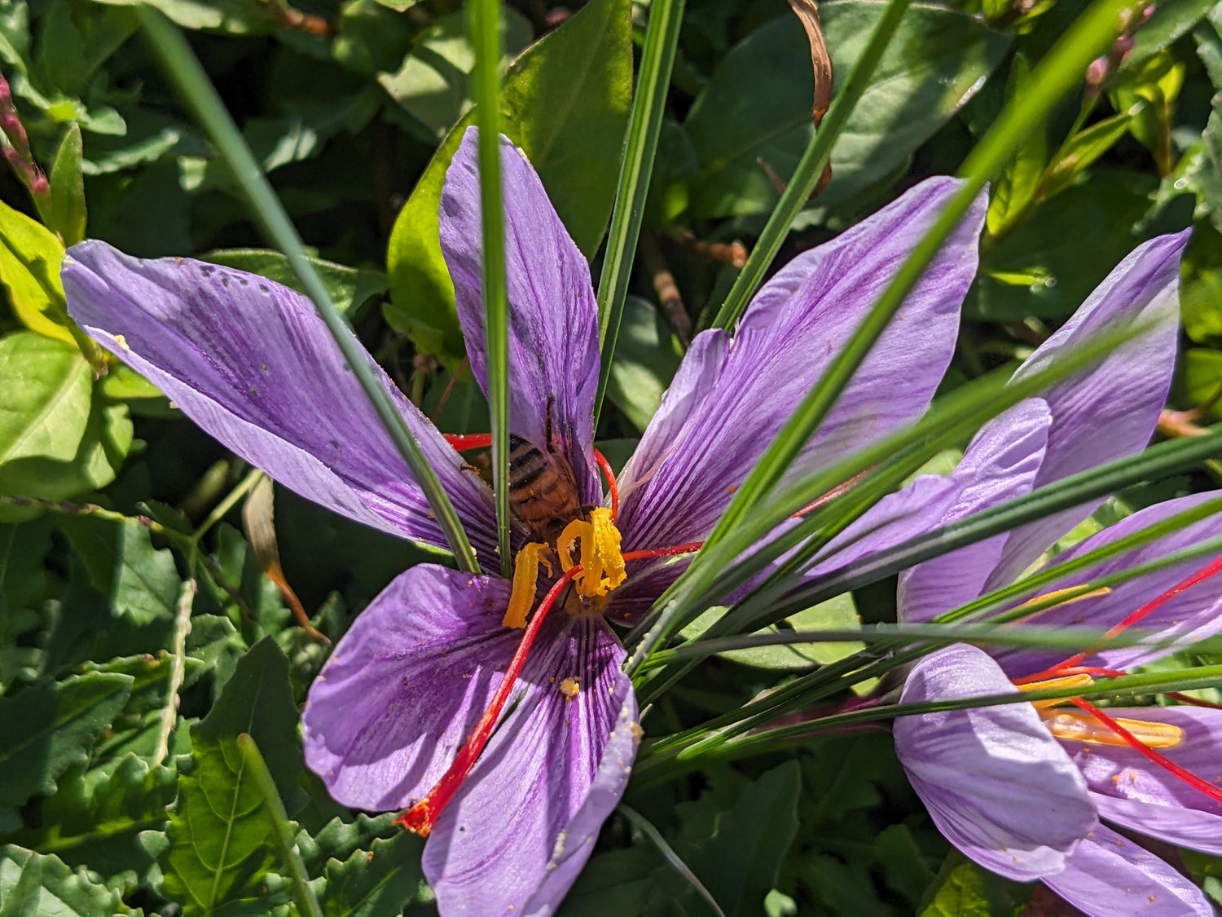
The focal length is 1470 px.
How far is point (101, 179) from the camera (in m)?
0.15
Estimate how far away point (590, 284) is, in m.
0.12
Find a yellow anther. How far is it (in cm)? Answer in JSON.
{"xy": [1107, 736], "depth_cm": 12.4}
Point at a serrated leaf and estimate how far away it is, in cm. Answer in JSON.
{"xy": [126, 567], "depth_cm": 14.3}
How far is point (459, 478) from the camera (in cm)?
12.4
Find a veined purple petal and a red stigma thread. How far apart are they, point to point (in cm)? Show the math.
Veined purple petal: pixel (268, 384), depth ≈ 11.1 cm
Red stigma thread: pixel (483, 728), depth ≈ 11.2 cm
Difference in the image plane ≈ 3.1 cm
Depth difference = 11.2 − 11.1 = 0.1 cm
Distance = √(difference in the image plane² + depth difference²) = √(3.1² + 0.1²) = 3.1 cm
